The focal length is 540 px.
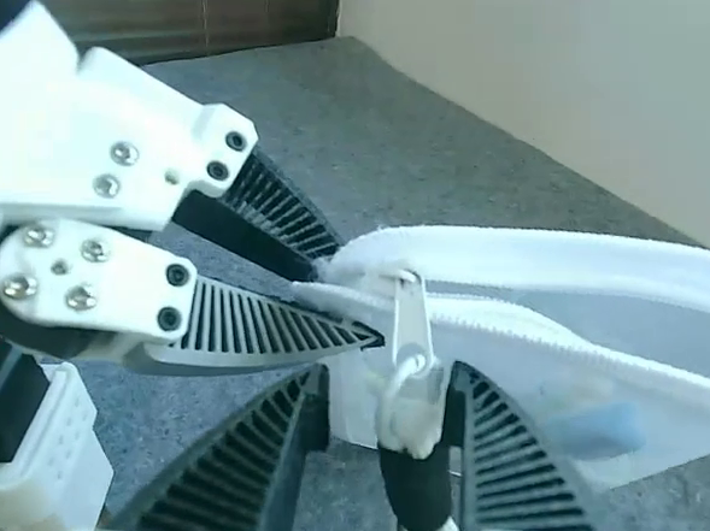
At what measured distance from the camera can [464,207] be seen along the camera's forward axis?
0.494 m

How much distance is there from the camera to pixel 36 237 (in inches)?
4.55

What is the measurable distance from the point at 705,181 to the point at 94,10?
690mm

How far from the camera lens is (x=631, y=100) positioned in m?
0.508

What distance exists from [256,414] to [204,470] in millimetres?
16

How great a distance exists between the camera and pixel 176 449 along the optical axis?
29.9 cm

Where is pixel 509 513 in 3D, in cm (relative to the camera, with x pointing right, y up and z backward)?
(2.3, -3.7, -8.1)

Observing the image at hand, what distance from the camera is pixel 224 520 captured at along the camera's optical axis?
82 mm

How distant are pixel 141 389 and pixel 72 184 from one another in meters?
0.232

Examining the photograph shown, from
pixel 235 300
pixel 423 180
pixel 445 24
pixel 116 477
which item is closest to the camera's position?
pixel 235 300

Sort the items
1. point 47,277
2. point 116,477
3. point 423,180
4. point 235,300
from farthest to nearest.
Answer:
point 423,180, point 116,477, point 235,300, point 47,277

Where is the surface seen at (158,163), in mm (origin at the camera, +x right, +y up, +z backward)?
(-48, 25, -137)

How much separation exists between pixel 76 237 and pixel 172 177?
0.103 ft

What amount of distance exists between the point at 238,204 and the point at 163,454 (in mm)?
194

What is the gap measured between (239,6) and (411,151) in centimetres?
35.4

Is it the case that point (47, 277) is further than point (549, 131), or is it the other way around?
point (549, 131)

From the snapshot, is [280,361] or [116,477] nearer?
[280,361]

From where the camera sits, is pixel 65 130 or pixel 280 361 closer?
pixel 65 130

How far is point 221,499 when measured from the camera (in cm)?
8.6

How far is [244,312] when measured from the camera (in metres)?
0.146

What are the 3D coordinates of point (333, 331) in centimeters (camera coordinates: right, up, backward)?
(-0.6, -2.0, -16.1)

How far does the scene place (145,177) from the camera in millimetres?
134

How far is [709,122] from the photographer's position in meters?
0.460
